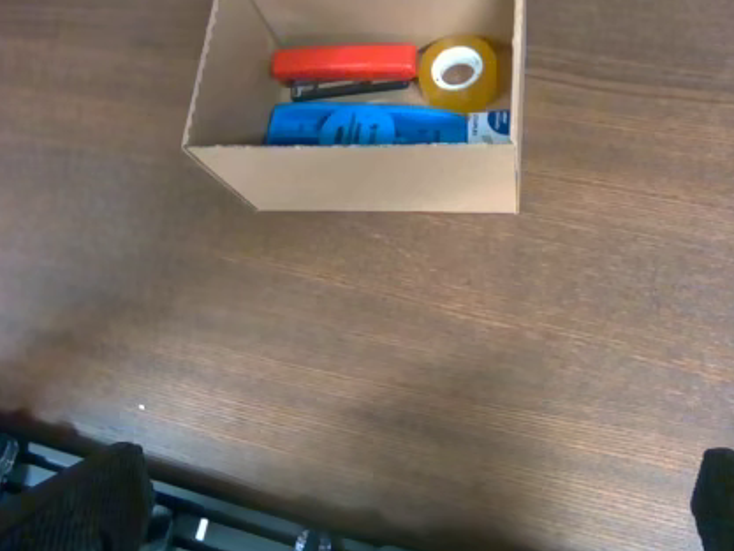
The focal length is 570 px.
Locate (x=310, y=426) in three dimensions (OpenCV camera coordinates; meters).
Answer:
(-0.036, 0.099, 0.383)

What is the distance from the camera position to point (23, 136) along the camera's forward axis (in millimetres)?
512

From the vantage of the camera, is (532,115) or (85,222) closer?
(532,115)

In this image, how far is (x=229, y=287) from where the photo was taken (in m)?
0.424

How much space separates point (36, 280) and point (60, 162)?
0.100 metres

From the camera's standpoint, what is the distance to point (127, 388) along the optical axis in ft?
1.396

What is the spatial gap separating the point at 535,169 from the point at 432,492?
0.223 m

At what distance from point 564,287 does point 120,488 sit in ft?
1.042

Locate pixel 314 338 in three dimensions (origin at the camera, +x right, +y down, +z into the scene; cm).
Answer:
(-3.5, 4.3, 39.8)

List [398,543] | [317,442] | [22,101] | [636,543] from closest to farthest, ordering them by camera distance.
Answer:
[636,543] → [398,543] → [317,442] → [22,101]

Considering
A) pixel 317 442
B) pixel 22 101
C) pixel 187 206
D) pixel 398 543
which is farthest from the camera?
pixel 22 101

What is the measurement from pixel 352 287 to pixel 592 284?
16.0 centimetres

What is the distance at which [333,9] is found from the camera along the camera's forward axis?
40.1cm

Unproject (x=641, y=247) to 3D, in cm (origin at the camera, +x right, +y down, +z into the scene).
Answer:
(17.9, -1.8, 35.4)

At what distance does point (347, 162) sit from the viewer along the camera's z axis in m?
0.326

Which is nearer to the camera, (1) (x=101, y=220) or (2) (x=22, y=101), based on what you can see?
(1) (x=101, y=220)

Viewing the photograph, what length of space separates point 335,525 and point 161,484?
11.6 cm

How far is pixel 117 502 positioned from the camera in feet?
0.296

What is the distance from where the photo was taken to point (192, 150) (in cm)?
34.3

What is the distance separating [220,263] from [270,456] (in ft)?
0.469

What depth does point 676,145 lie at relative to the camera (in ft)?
1.194

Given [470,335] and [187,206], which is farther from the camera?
[187,206]

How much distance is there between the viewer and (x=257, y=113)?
16.43 inches
